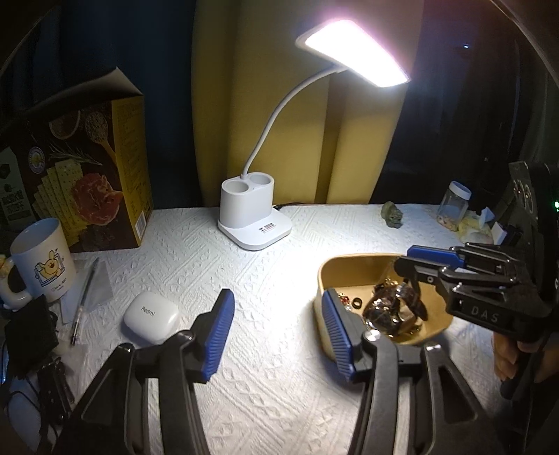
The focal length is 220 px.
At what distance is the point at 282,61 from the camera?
23.0cm

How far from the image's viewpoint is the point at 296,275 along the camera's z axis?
28.0 centimetres

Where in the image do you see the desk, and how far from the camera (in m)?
[266,378], 0.172 m

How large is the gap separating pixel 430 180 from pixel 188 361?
2.280ft

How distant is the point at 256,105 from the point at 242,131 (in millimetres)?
47

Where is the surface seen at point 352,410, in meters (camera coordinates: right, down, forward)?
(0.072, 0.164, 0.147)

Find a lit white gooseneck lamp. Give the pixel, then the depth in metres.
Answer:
(255,214), 0.330 metres

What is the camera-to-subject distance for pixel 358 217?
413mm

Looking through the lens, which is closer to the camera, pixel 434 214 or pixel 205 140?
pixel 205 140

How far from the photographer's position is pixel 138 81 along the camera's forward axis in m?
0.223

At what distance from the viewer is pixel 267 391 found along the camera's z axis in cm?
16.1

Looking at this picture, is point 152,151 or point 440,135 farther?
point 440,135

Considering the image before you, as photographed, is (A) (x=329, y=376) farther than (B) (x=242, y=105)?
No

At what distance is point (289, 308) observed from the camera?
23.9 cm

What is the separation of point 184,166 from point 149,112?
0.418 ft

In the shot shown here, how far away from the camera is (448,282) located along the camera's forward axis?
0.388 feet

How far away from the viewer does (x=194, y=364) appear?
63 millimetres

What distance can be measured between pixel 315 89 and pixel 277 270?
288mm

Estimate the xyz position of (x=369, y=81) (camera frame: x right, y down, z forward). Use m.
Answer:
(0.101, -0.171, 0.170)
